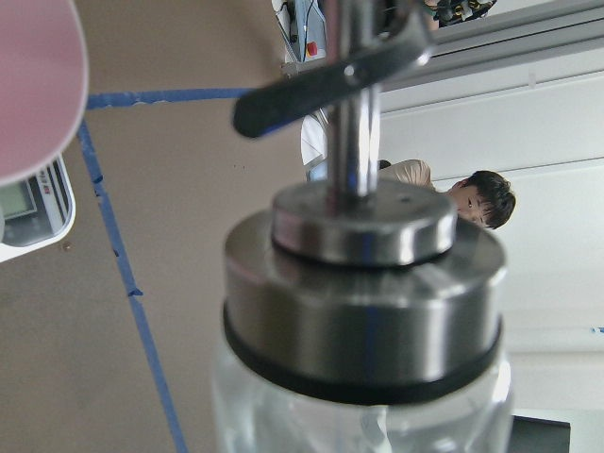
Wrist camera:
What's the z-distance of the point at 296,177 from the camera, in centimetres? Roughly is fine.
approx. 62 cm
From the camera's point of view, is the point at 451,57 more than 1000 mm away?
no
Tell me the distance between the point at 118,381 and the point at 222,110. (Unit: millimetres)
approx. 272 mm
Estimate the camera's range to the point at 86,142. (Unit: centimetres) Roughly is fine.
approx. 27 cm
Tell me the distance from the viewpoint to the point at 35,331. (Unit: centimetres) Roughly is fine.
approx. 23 cm
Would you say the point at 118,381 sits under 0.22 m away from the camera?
no
